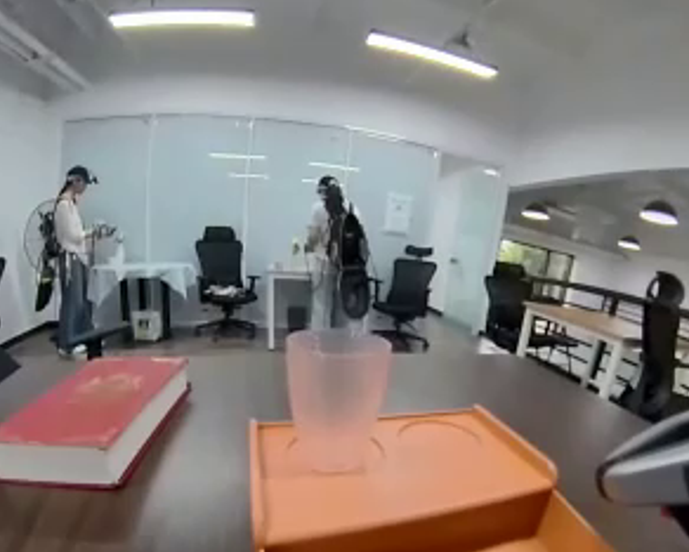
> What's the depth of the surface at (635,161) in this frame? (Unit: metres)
About 2.66 m.
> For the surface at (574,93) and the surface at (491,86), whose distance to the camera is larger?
The surface at (491,86).
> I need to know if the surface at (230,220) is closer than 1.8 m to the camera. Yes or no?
No.
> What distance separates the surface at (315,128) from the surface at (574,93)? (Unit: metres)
About 2.81 m.
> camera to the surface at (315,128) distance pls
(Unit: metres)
About 4.03 m.
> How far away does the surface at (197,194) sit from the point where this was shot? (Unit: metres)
About 3.84 m.
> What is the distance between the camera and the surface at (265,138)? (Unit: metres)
About 3.94 m.
